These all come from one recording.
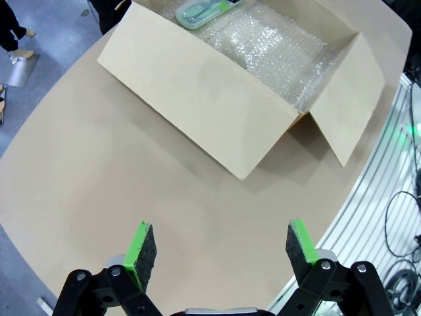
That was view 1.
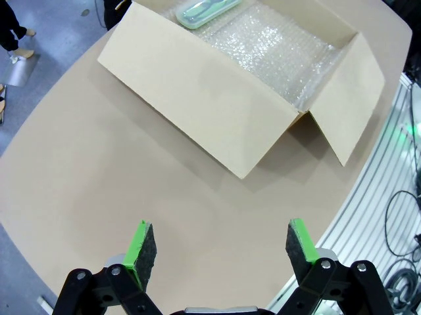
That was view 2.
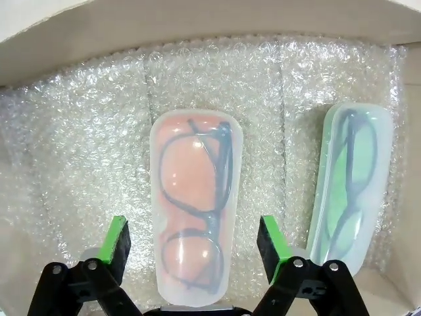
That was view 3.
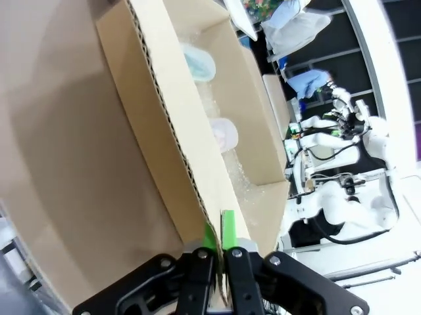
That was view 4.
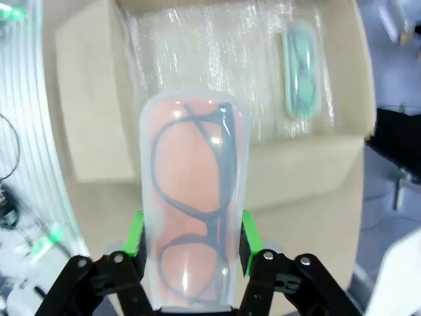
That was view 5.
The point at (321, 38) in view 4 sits 382 cm from the camera.
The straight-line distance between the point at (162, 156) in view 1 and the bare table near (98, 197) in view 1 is 13 cm.
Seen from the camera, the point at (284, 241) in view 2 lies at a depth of 38 cm.
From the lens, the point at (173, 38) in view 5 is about 34 cm away.
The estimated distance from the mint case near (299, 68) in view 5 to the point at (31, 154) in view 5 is 66 cm.
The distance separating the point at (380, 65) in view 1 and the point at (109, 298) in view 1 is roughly 68 cm.
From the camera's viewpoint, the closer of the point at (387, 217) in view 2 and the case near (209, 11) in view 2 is the case near (209, 11) in view 2.
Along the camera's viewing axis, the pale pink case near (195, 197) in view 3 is 18 cm out.
